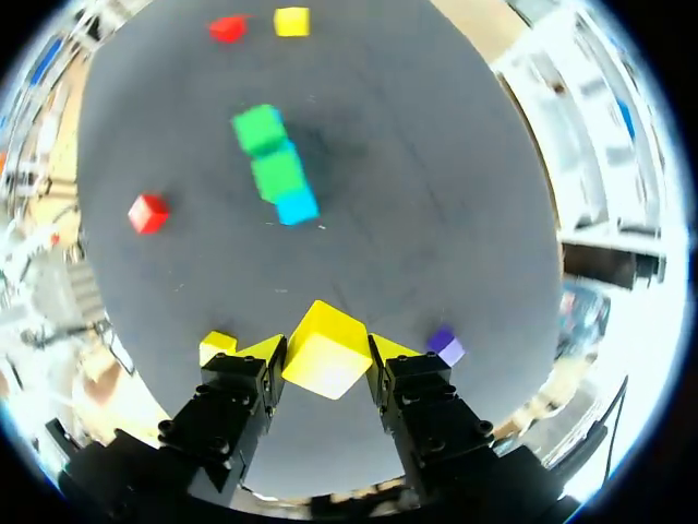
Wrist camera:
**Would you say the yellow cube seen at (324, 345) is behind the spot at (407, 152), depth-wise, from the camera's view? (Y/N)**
N

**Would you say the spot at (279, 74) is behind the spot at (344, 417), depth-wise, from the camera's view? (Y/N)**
N

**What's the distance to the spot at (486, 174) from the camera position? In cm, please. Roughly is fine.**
~21 centimeters

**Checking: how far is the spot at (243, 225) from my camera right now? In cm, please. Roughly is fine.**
~21 centimeters

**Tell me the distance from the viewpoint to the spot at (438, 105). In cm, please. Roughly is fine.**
~20 centimeters

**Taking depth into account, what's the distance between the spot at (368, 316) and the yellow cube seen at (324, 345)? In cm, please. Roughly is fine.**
~14 centimeters

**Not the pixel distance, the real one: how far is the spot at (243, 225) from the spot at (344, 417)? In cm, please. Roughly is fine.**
~26 centimeters

